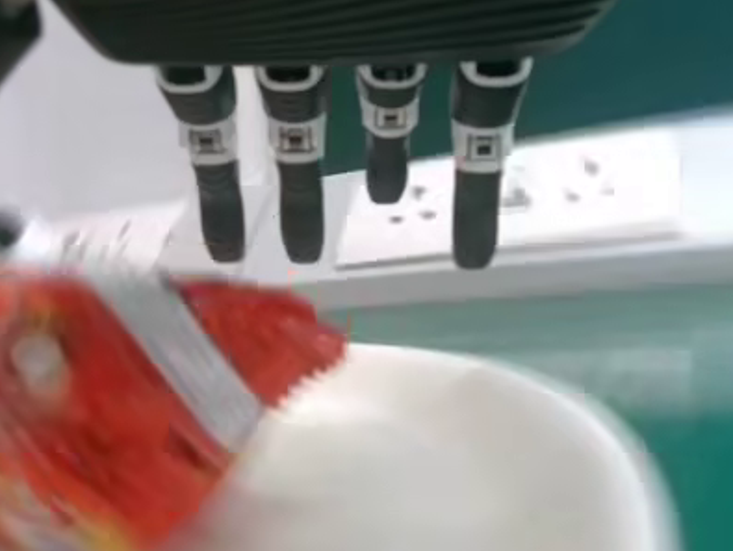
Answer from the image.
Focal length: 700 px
The range from the camera to the spot at [539, 121] is 466 millimetres.
Between the spot at [542, 125] and the spot at [475, 301], the one that comes first in depth is the spot at [475, 301].
Looking through the camera, the spot at [720, 316] is about 311 millimetres away.
The photo places the spot at [661, 17] at a depth of 420 millimetres.
